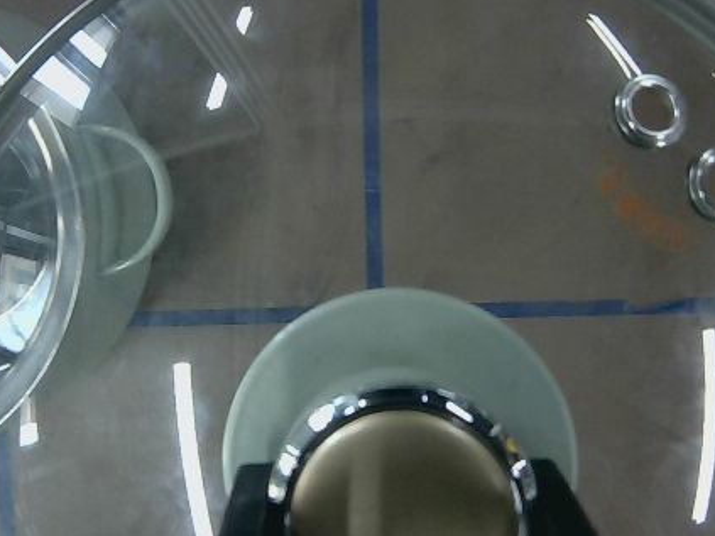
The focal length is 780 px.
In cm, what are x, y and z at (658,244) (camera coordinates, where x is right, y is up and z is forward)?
(16.6, 1.3, 43.6)

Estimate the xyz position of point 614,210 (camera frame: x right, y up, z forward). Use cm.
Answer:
(14.2, 3.2, 43.2)

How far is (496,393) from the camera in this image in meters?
0.157

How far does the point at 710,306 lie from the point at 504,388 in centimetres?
29.8

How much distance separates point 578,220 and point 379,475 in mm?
352

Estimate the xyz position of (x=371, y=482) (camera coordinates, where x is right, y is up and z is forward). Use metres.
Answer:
(0.002, -0.037, 0.137)

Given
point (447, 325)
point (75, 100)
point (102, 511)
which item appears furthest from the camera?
point (102, 511)

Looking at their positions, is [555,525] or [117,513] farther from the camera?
[117,513]

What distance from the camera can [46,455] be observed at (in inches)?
8.88

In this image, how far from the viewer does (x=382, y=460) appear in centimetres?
13.7

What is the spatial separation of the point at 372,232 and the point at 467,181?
54 millimetres

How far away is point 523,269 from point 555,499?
34.8cm

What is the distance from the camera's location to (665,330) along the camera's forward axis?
0.430 metres

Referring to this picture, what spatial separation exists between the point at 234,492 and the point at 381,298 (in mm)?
46

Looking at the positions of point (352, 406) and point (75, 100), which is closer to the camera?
point (352, 406)

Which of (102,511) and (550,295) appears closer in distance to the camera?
(102,511)

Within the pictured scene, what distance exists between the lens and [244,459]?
15.7 centimetres

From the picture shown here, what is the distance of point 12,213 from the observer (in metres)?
0.210

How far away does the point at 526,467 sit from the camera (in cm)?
14.0

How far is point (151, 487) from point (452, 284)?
240mm

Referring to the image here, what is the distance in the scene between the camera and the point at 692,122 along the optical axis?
0.736 ft

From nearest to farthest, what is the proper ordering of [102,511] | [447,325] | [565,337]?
[447,325]
[102,511]
[565,337]

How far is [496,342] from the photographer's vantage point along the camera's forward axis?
6.15 inches
